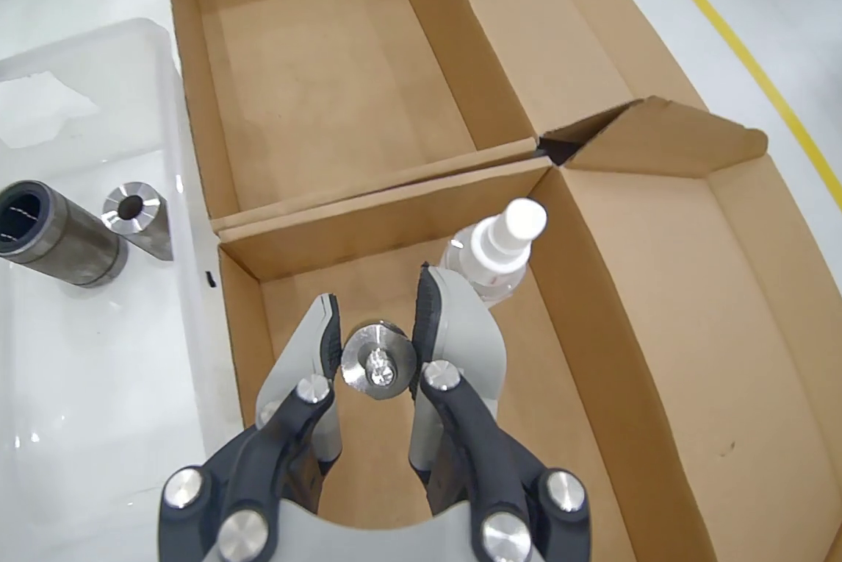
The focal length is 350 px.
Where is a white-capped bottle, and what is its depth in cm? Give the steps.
Pixel: (501, 254)
Opposite edges: (475, 223), (527, 266)
Apparent size = √((527 − 475)² + (266 − 223)²) = 67 px
True size ≈ 2.8 cm
Depth = focal length × true size / apparent size = 350 × 2.8 / 67 = 14.6 cm
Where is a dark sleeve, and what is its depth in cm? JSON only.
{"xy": [54, 235], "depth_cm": 20.2}
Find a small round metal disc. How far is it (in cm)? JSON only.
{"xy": [377, 363], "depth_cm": 11.2}
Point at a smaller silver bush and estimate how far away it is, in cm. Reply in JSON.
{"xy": [139, 215], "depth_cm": 22.1}
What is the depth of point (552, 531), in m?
0.063
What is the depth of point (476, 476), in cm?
6.8
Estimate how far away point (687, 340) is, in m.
0.207
